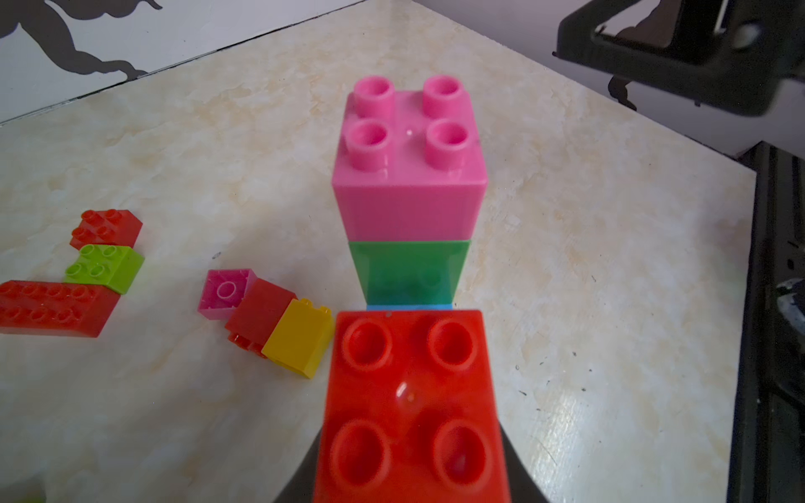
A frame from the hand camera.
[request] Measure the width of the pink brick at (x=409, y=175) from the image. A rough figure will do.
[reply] about 33 mm
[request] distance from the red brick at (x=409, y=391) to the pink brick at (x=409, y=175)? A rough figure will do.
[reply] about 42 mm
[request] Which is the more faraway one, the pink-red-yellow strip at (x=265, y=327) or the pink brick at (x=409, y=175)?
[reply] the pink-red-yellow strip
